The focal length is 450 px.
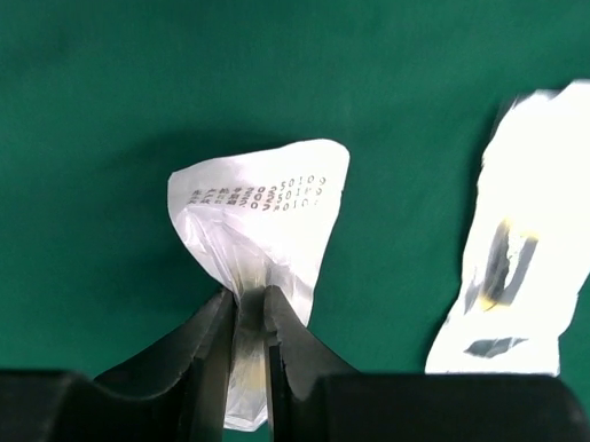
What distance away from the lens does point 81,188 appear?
129 mm

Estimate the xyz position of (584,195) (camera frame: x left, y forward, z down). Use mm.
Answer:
(-91, 146, -8)

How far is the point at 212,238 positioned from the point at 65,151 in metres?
0.05

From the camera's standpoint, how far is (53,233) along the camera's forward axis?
0.443 ft

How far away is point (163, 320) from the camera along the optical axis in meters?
0.15

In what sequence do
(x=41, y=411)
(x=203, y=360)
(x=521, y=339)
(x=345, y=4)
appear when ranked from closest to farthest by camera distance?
(x=41, y=411) < (x=203, y=360) < (x=345, y=4) < (x=521, y=339)

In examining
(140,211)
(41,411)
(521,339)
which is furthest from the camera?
(521,339)

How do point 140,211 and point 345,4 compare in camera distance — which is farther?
point 140,211

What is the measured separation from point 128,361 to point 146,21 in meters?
0.08

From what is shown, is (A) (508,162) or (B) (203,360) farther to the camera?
(A) (508,162)

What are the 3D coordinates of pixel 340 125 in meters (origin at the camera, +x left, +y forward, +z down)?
(-0.013, 0.129, -0.027)

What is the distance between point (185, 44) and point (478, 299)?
0.13 metres

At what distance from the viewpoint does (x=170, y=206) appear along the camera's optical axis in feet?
0.43

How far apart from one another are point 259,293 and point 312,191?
0.118ft

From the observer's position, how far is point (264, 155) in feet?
0.42

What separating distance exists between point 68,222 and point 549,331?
0.18 meters

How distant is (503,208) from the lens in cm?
14.5

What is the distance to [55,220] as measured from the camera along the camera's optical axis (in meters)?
0.13

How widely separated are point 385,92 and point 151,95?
0.06 meters

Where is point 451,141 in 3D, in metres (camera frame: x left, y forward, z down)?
(-0.046, 0.135, -0.023)

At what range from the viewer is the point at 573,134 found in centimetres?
13.6

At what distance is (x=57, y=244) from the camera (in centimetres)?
13.7

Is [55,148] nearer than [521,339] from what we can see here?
Yes
